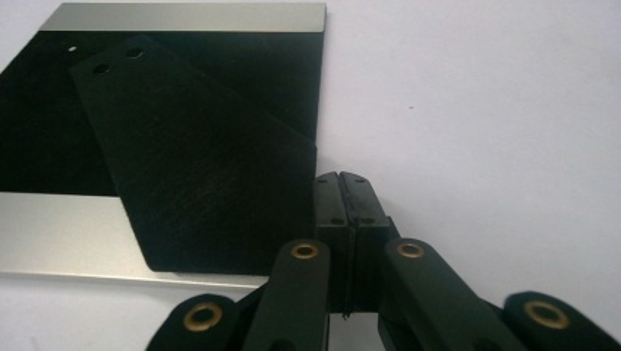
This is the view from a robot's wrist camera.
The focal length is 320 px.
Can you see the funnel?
No.
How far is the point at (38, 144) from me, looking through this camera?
Approx. 0.131 m.
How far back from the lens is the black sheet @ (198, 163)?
Approx. 0.101 m.
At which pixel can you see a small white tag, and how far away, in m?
Not in the image.
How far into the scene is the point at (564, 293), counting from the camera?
Approx. 0.102 m.
